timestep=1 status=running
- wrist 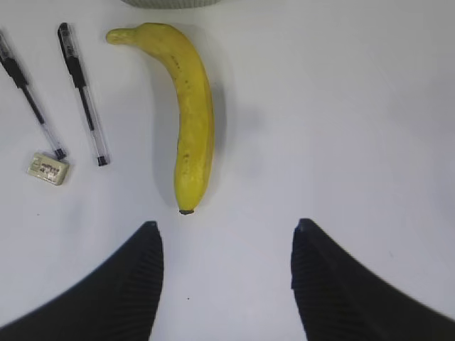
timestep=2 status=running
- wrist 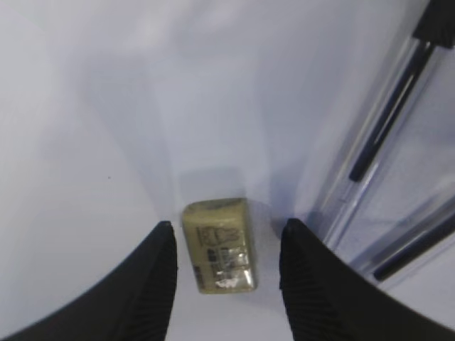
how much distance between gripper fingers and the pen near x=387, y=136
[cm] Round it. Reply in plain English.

6 cm from the fingertips.

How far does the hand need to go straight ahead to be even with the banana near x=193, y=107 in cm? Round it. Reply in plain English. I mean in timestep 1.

The banana near x=193, y=107: 21 cm.

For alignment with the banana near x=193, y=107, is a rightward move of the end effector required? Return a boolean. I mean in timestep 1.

False

